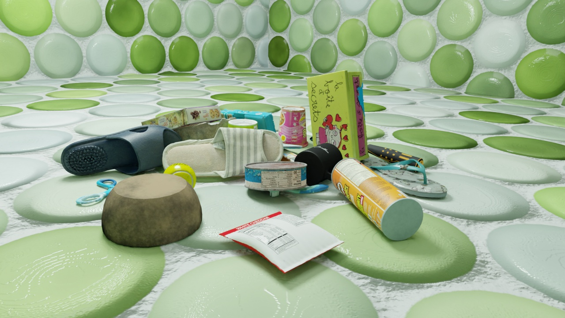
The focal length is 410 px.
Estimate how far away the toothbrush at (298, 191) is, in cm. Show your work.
Edges: (269, 195), (328, 186)
Real span across the view ≈ 12.3 cm
Apparent span = sqrt((328 - 269)^2 + (195 - 186)^2) = 60 px
Distance from the camera = focal length * real span / apparent span = 410 * 12.3 / 60 = 84.0 cm
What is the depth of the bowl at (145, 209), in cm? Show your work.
Edges: (102, 211), (202, 211)
Real span across the view ≈ 16.7 cm
Apparent span = 202 - 102 = 100 px
Distance from the camera = focal length * real span / apparent span = 410 * 16.7 / 100 = 68.5 cm
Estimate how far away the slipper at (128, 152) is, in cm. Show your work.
Edges: (63, 167), (181, 138)
Real span across the view ≈ 27.1 cm
Apparent span = sqrt((181 - 63)^2 + (167 - 138)^2) = 122 px
Distance from the camera = focal length * real span / apparent span = 410 * 27.1 / 122 = 91.1 cm
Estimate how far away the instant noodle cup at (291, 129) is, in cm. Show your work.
Edges: (292, 106), (292, 146)
Real span across the view ≈ 11.7 cm
Apparent span = 146 - 106 = 40 px
Distance from the camera = focal length * real span / apparent span = 410 * 11.7 / 40 = 119.9 cm
